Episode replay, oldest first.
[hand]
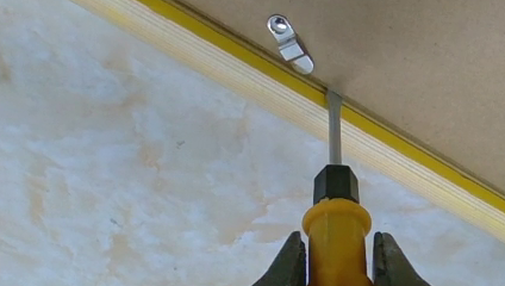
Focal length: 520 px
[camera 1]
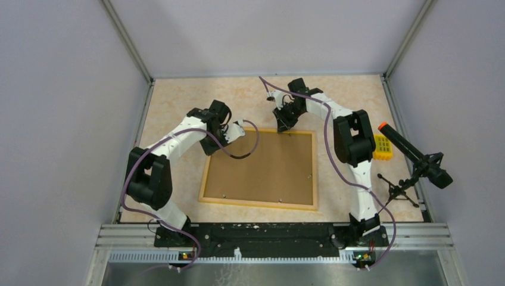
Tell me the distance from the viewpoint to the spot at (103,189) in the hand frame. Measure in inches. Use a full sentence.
Measured from the camera, the spot at (103,189) in the hand frame is 11.6in away.
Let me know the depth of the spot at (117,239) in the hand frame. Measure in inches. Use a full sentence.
Seen from the camera, the spot at (117,239) in the hand frame lies at a depth of 12.8in.
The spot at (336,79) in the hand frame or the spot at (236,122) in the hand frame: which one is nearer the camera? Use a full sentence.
Of the spot at (336,79) in the hand frame and the spot at (236,122) in the hand frame, nearest the camera position is the spot at (336,79) in the hand frame.
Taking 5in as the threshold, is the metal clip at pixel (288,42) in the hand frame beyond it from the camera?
Yes
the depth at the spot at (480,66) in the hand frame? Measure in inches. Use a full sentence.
The spot at (480,66) in the hand frame sits 6.5in from the camera.
